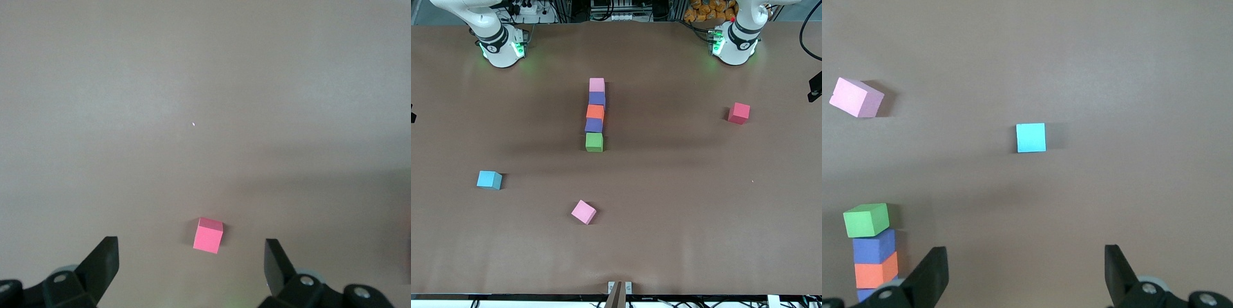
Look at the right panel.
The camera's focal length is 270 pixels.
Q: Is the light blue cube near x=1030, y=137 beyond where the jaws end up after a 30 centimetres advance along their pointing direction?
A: Yep
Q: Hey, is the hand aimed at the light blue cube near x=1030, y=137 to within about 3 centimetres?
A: Nope
